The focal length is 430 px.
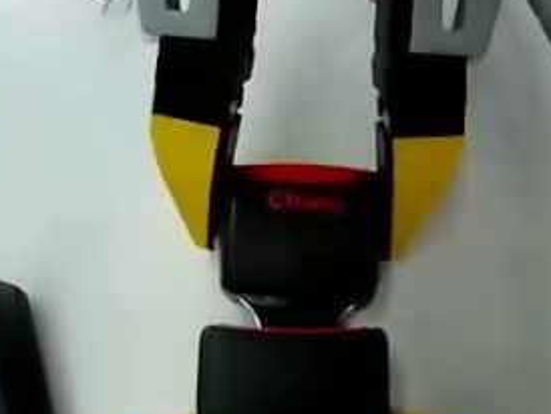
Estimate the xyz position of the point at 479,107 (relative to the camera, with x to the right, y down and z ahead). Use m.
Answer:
(0.089, -0.044, 0.169)

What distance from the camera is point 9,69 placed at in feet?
0.652

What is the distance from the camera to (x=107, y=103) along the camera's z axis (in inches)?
7.08

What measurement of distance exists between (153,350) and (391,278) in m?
0.083

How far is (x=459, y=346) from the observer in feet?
0.417

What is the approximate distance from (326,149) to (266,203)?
4.4 centimetres

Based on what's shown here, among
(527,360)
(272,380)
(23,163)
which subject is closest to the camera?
(272,380)

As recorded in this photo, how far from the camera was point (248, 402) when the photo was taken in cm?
9.5

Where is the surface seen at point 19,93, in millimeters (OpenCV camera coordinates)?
(-135, -60, 189)

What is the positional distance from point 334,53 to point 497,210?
0.099 meters

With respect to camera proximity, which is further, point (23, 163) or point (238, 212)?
point (23, 163)

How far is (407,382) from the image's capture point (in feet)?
0.405

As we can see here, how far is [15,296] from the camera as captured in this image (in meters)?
0.128

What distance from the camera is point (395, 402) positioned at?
121 millimetres

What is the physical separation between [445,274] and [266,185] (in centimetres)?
6.9

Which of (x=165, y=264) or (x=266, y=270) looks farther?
(x=165, y=264)

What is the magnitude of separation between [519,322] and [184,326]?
11.6cm

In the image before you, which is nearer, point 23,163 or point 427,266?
point 427,266

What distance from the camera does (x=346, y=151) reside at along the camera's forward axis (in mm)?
161

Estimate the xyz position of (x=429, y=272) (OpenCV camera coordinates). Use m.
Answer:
(0.053, 0.023, 0.139)

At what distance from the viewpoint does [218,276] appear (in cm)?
14.3

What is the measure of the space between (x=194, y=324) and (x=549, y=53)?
0.219 metres

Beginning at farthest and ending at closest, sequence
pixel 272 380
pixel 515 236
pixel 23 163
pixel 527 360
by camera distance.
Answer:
pixel 23 163
pixel 515 236
pixel 527 360
pixel 272 380
